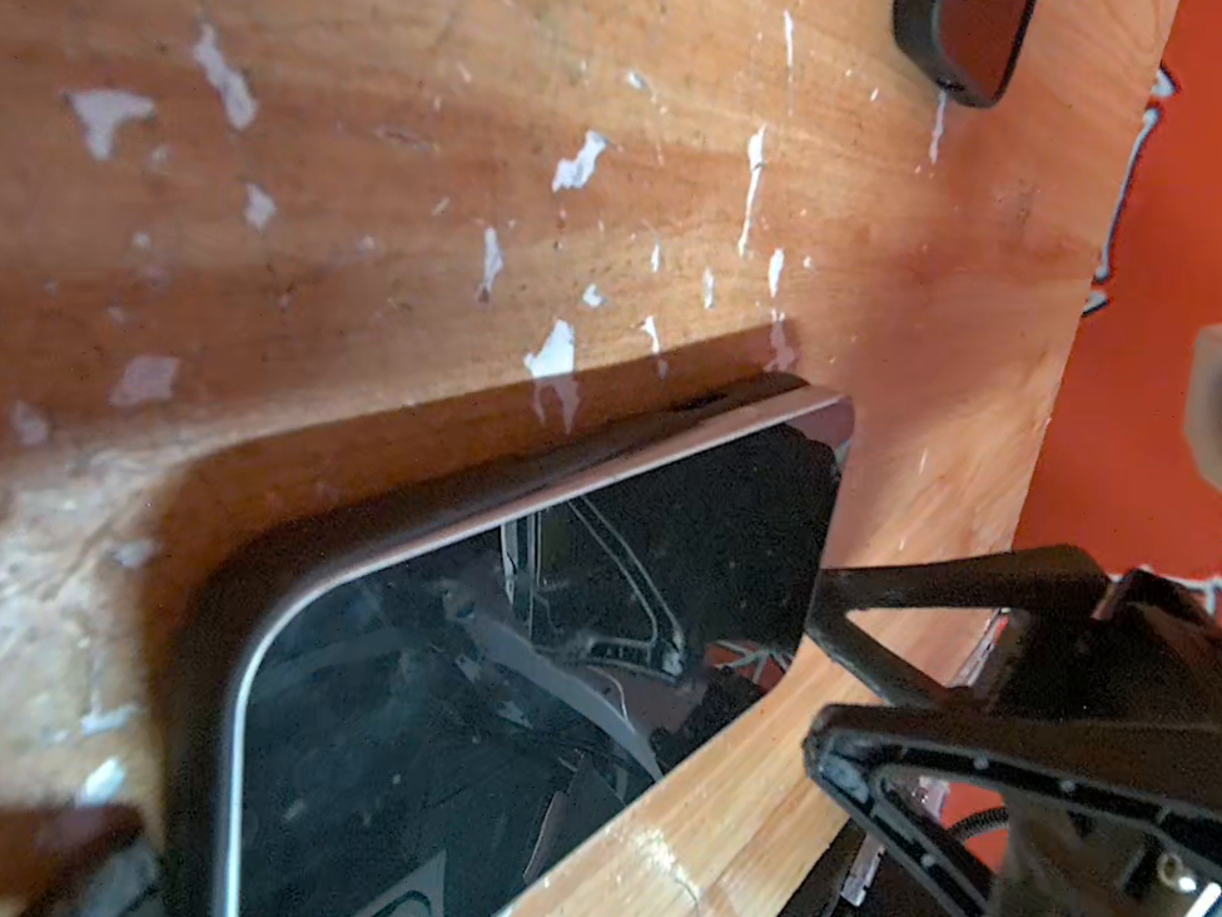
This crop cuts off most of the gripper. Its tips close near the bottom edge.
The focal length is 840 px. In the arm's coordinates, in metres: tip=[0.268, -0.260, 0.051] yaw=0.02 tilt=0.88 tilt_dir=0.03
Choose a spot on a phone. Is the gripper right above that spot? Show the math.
Phone: at (476, 649)
Where the gripper would land: (414, 759)
Error right in the image ≈ 0.011 m
Error up in the image ≈ 0.009 m
Image right, in the arm's axes = (cos(yaw), sin(yaw)) = (cos(0.02), sin(0.02)) = (1.000, 0.020)
Image up, in the arm's axes = (-sin(yaw), cos(yaw)) = (-0.020, 1.000)
Move = error right · image right + error up · image up = 0.011 · (1.000, 0.020) + 0.009 · (-0.020, 1.000) = (0.011, 0.009) m
Goal = tip + move = (0.268, -0.260) + (0.011, 0.009) = (0.279, -0.251) m
Length of the move = √(0.011² + 0.009²) = 0.014 m
Lined up (within 0.02 m)? 0.014 < 0.02, so yes
